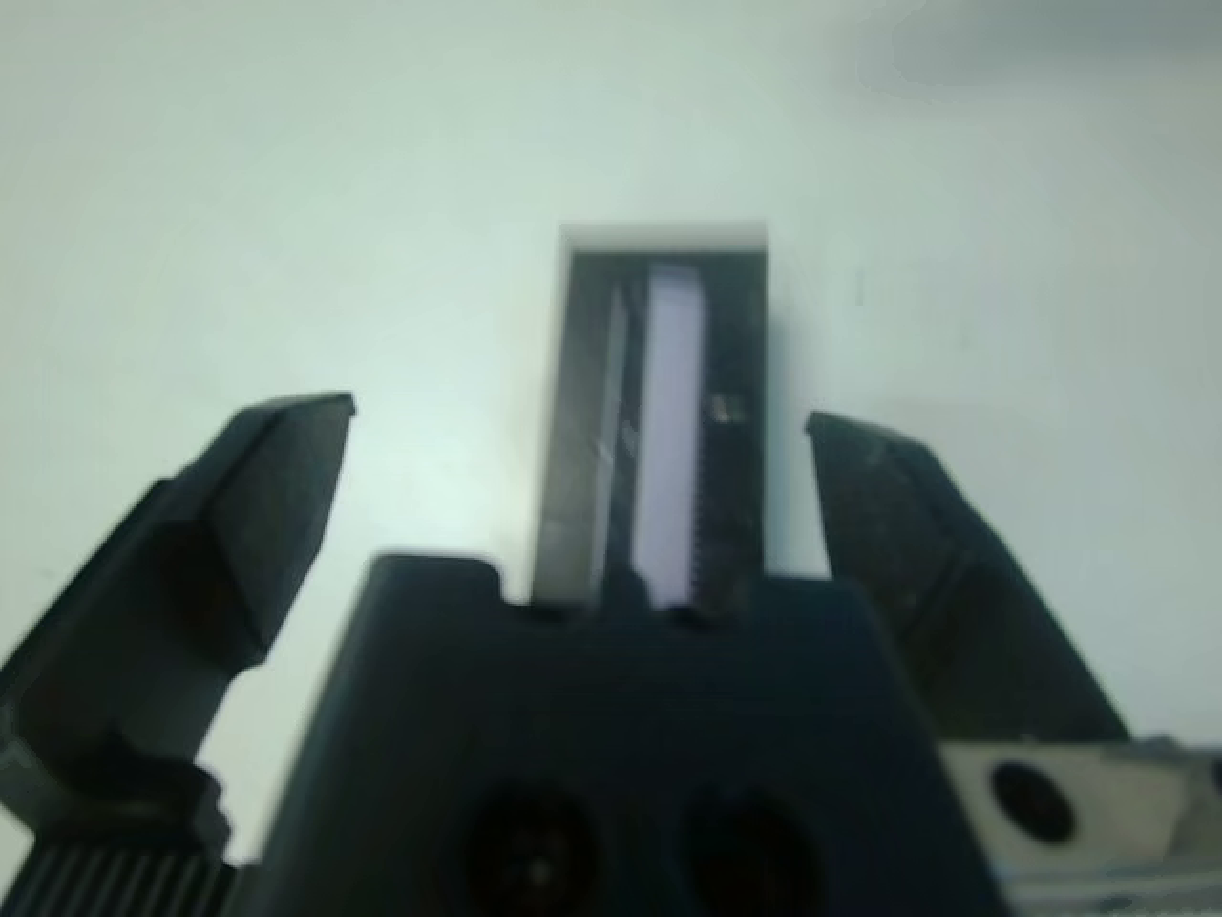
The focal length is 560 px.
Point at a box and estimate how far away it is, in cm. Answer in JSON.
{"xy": [659, 404], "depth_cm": 14.9}
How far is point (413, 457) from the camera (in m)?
0.18
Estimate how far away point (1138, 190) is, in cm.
16.1
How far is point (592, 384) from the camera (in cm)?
15.4
